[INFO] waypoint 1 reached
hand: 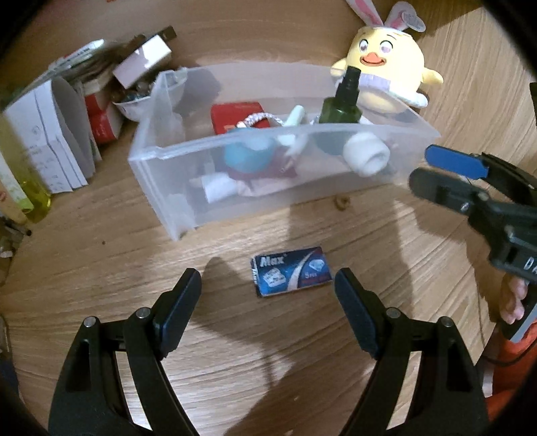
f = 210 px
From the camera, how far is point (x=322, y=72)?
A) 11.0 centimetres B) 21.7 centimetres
B
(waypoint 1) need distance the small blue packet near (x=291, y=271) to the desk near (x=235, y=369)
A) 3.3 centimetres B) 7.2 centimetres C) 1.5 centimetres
B
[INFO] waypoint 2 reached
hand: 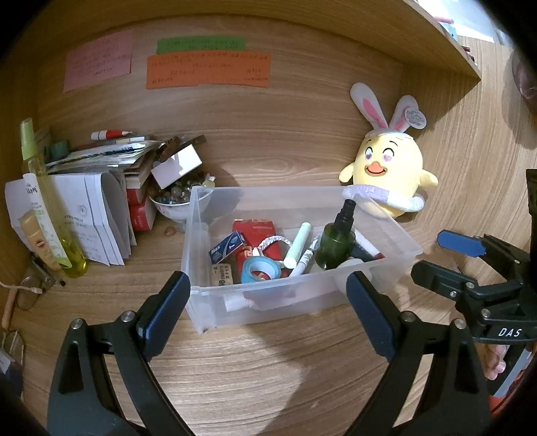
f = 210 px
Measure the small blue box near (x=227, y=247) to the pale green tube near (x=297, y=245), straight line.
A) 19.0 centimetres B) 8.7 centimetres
B
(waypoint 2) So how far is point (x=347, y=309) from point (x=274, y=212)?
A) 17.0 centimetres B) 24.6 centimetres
A
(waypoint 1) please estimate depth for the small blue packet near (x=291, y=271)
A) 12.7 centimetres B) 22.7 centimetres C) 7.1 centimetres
A
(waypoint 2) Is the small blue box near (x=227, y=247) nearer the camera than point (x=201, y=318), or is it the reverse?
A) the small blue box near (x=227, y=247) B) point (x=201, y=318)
B
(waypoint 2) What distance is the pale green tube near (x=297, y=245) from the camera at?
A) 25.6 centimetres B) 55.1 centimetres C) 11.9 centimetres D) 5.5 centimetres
A
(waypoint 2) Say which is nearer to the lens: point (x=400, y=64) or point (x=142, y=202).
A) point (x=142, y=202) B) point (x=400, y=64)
A
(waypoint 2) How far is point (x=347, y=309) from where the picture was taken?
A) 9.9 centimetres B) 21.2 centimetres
B
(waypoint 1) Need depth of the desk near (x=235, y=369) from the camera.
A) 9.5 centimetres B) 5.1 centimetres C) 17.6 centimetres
A
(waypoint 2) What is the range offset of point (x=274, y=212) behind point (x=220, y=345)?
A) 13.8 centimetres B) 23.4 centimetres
A
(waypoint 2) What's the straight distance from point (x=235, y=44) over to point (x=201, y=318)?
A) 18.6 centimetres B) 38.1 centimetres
B
